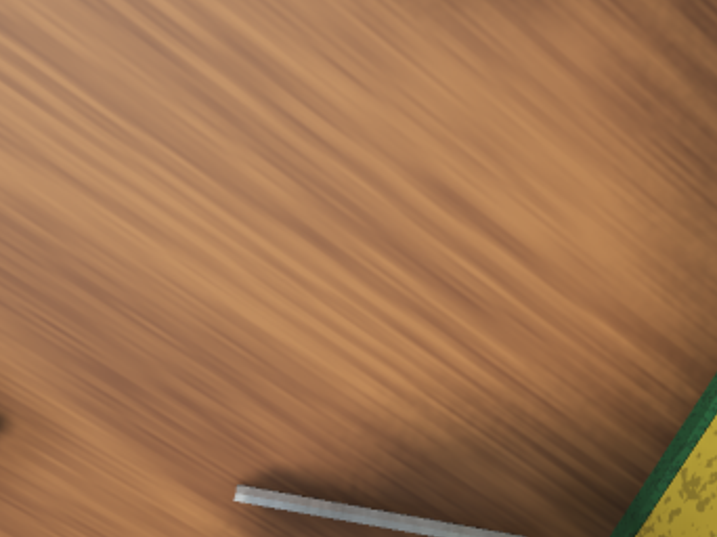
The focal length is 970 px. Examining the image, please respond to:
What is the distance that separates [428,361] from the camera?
0.16 m

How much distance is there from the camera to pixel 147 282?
157mm

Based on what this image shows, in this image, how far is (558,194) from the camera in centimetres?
15.3

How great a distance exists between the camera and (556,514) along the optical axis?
0.576 feet

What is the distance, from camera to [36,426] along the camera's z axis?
0.547 feet

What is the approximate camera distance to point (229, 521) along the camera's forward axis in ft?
0.57
